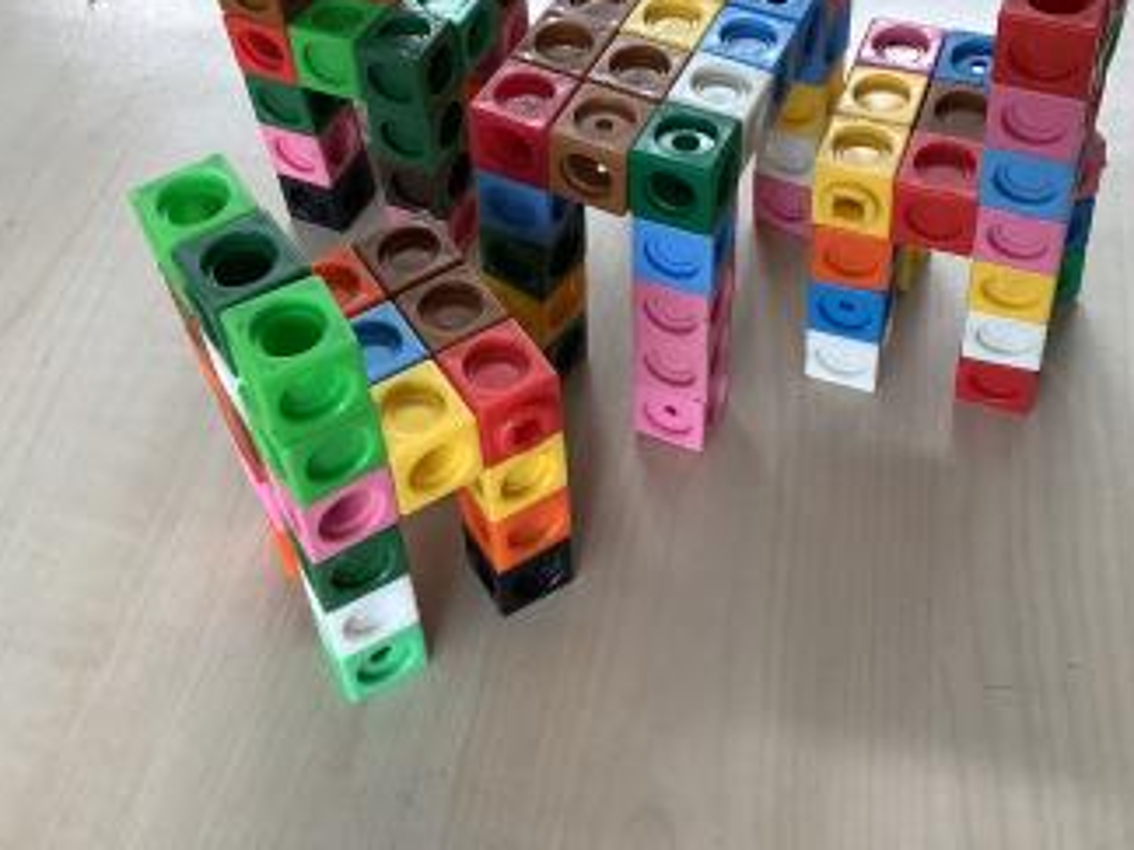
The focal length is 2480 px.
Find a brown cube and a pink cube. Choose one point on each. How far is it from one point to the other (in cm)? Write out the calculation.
Brown cube: pixel (596, 148), depth ~ 55.5 cm
Pink cube: pixel (341, 515), depth ~ 51.8 cm
Offset across the image ~ 9.4 cm
Depth offset = 55.5 - 51.8 = 3.7 cm
Straight-line distance = sqrt(offset across the image**2 + depth offset**2) = sqrt(9.4**2 + 3.7**2) = 10.1 cm
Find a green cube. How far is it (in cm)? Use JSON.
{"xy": [236, 267], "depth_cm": 51.8}
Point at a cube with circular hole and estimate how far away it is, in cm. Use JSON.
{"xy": [428, 435], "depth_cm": 51.4}
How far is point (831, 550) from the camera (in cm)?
57.9
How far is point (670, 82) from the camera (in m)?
0.574
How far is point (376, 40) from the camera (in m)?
0.592
